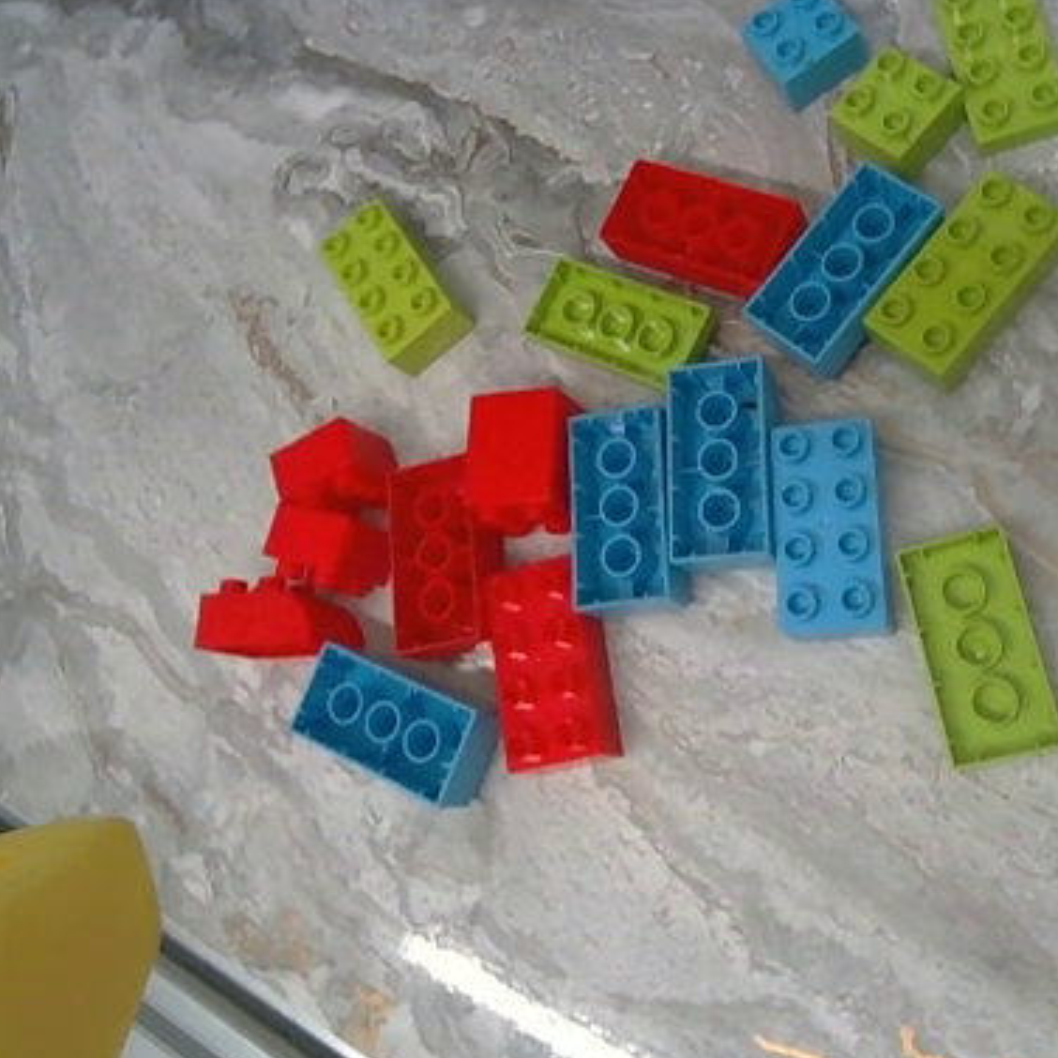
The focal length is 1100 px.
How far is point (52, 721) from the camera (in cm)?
42.3
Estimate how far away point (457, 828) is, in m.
0.356
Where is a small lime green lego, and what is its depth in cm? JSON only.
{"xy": [398, 294], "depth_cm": 40.5}
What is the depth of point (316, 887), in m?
0.366
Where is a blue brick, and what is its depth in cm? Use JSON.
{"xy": [873, 229], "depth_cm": 35.5}
